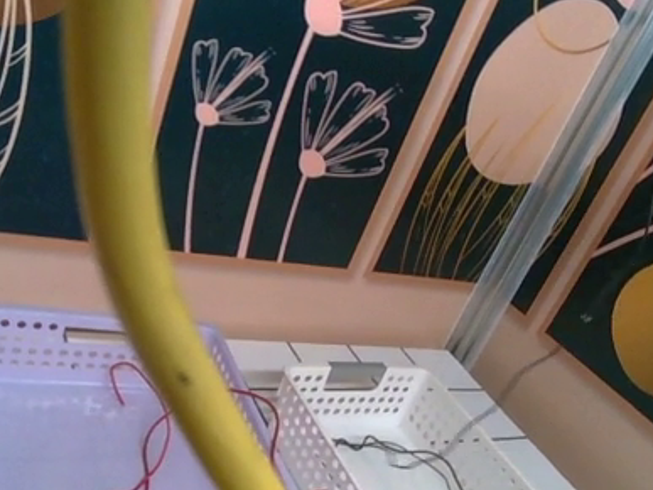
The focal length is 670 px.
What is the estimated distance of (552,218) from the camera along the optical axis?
99.2cm

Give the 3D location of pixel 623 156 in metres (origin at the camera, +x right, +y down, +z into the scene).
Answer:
(0.394, -0.116, 0.925)

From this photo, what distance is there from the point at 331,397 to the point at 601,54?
58.1 cm

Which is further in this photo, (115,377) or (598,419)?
(598,419)

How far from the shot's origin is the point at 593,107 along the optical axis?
0.94 metres

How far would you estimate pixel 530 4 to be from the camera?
82.7 centimetres

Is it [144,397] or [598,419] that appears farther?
[598,419]

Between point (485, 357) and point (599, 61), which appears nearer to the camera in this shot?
point (599, 61)

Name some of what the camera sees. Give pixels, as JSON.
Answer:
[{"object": "yellow cable", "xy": [149, 223]}]

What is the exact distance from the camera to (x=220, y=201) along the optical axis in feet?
2.50

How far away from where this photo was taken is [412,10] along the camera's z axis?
756 millimetres

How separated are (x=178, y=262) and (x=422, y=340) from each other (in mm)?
451

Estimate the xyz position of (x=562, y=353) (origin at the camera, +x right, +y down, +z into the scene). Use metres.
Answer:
(0.334, 0.156, 0.962)

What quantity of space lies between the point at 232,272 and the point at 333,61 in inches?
10.80

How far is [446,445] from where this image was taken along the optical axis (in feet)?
2.50

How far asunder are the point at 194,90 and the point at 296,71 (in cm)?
11.4

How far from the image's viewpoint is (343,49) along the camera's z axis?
740 millimetres

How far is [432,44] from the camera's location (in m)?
0.79
